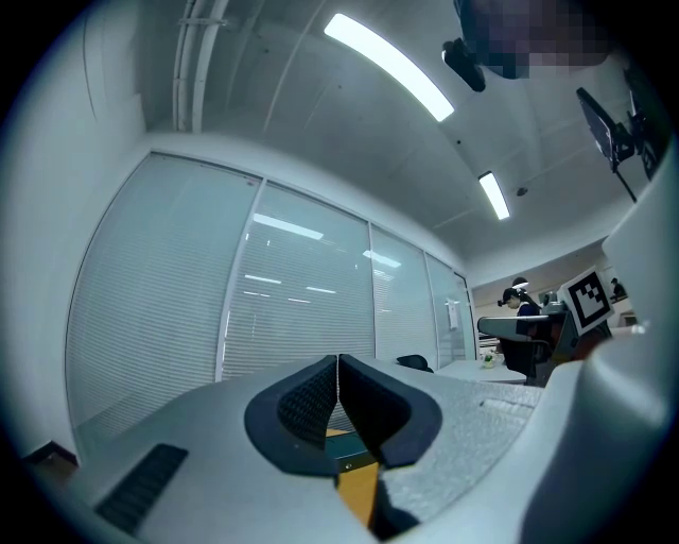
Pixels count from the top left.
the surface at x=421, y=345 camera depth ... 159 centimeters
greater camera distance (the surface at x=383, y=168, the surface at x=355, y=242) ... The surface at x=383, y=168
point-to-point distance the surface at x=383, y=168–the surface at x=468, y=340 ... 342 centimeters
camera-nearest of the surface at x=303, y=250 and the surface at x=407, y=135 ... The surface at x=303, y=250
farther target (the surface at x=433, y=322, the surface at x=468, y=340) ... The surface at x=468, y=340
